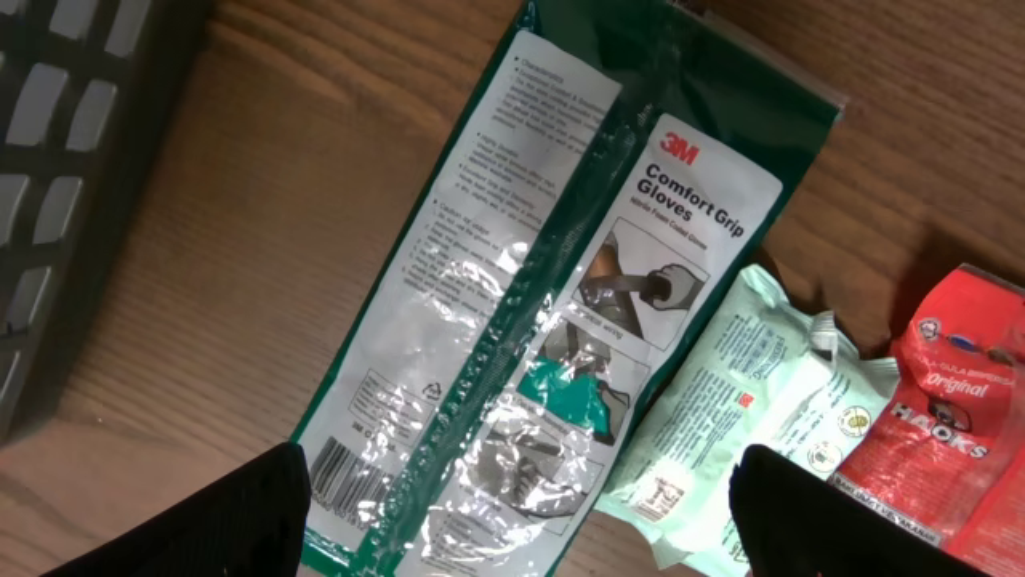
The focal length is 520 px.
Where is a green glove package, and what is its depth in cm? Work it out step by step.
Location: (638, 137)
Edges: (405, 227), (658, 385)
Apparent size = √((658 - 405)² + (385 - 227)²) = 298 px
Real size ≈ 12.8 cm
Depth = focal length · real size / apparent size = 520 · 12.8 / 298 = 22.3 cm
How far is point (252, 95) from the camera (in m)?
0.23
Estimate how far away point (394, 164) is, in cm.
23.2
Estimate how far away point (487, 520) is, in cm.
23.4
